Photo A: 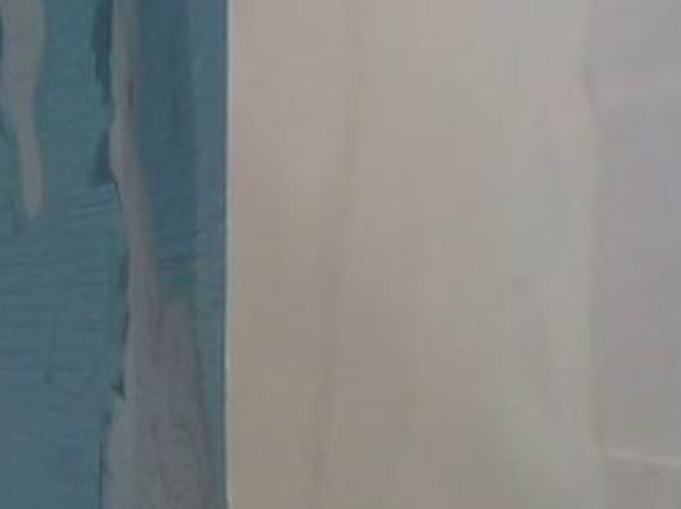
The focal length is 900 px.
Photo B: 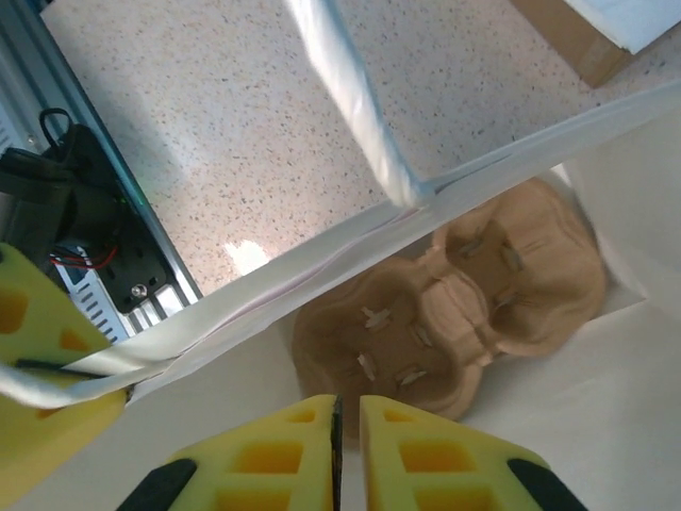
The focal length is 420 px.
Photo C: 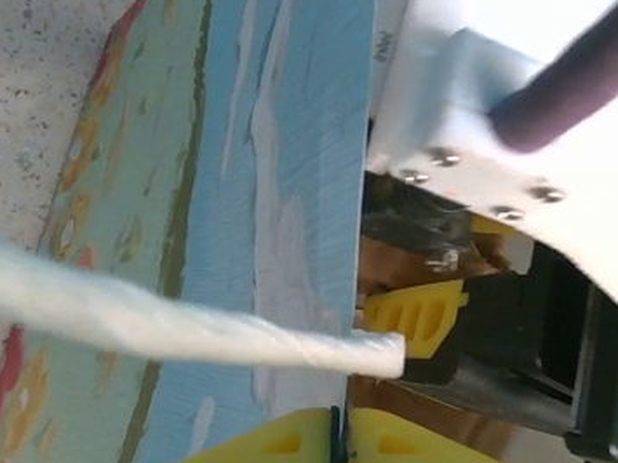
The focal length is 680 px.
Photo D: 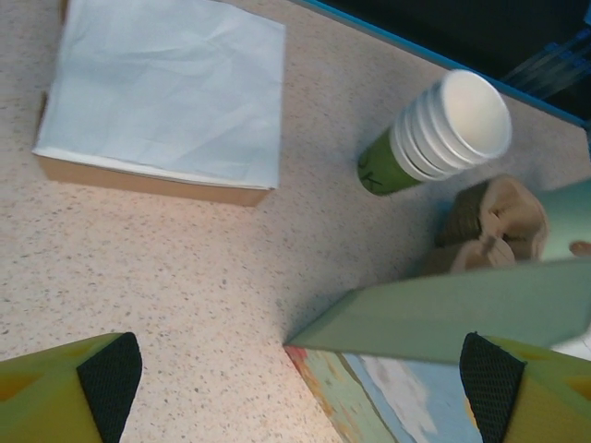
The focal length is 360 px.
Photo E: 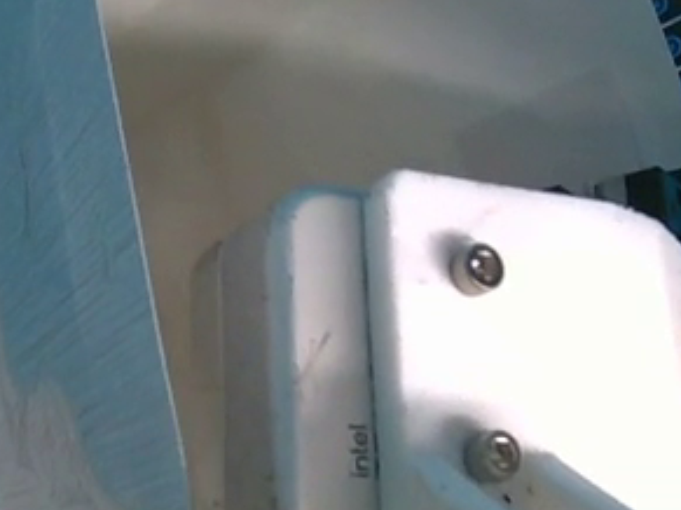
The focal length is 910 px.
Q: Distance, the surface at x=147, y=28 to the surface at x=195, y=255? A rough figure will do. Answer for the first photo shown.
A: 3 centimeters
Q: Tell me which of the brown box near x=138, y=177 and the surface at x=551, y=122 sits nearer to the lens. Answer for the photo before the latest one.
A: The brown box near x=138, y=177
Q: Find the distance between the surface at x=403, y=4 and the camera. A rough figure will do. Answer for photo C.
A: 11 centimeters
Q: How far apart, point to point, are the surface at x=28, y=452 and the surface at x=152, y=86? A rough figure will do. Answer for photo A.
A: 7 centimeters
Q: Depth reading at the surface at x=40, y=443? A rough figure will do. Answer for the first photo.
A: 15 centimeters
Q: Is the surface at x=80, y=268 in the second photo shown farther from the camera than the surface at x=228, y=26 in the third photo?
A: Yes
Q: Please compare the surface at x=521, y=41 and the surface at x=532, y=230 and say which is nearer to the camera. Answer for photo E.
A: The surface at x=532, y=230
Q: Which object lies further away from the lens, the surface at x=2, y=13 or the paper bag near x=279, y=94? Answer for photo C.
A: The surface at x=2, y=13
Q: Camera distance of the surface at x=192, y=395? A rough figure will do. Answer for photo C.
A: 14 centimeters
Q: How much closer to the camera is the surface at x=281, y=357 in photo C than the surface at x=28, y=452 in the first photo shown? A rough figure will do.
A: 6 centimeters
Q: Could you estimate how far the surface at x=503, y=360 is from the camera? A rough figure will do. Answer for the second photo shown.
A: 32 centimeters
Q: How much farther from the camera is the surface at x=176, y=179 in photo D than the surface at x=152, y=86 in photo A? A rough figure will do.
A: 21 centimeters
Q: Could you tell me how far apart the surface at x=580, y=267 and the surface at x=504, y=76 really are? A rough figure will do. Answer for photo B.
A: 17 centimeters
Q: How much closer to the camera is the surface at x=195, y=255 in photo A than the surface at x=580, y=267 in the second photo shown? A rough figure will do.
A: 18 centimeters
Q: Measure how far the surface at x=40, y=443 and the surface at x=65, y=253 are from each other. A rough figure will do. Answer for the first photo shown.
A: 3 centimeters
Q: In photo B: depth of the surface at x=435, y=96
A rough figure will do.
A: 36 centimeters
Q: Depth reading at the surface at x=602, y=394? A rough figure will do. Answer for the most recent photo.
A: 11 centimeters
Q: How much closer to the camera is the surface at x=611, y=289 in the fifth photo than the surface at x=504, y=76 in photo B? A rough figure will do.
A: 24 centimeters
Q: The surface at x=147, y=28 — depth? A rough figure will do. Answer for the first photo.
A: 12 centimeters
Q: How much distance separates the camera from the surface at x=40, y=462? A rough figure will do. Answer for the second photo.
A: 8 centimeters
